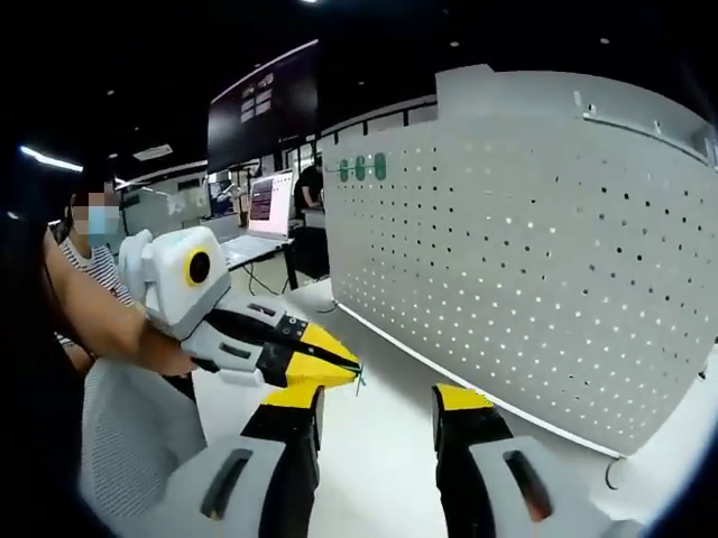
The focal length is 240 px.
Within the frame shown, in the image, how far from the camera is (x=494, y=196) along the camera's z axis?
0.226 meters

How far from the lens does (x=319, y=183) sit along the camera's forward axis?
3133 mm

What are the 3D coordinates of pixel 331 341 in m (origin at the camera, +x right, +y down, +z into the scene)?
(-0.031, 0.049, 0.169)

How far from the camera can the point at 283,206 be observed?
0.737m

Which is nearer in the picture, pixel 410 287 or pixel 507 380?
pixel 507 380

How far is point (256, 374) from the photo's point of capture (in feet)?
0.435

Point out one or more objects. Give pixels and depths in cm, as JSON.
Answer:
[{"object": "lit monitor", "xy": [267, 202], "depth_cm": 80.1}]

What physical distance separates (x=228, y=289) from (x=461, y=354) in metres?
0.311

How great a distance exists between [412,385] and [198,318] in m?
0.312

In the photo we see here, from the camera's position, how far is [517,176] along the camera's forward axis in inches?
7.75

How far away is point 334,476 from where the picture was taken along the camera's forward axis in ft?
0.648

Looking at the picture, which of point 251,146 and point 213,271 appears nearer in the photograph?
point 213,271

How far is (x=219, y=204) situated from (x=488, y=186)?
4.826 m

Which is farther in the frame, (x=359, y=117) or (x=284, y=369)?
(x=359, y=117)

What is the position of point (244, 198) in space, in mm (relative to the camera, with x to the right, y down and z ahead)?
(-2454, -1457, 3866)

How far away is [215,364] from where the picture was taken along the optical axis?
0.127 metres

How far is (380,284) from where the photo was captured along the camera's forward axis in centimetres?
42.7

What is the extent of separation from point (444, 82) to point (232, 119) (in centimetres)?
282.6
